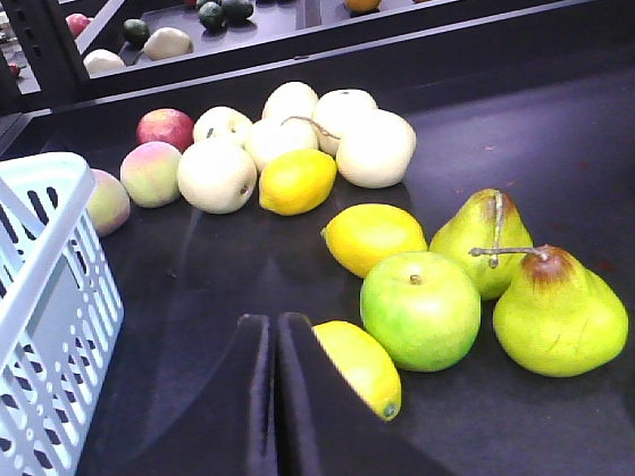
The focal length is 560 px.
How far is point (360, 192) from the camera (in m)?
0.600
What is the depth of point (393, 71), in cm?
78.3
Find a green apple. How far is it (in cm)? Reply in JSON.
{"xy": [422, 309], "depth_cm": 35.8}
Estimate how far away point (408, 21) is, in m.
0.852
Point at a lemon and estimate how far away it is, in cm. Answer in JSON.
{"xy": [361, 364], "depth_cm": 35.1}
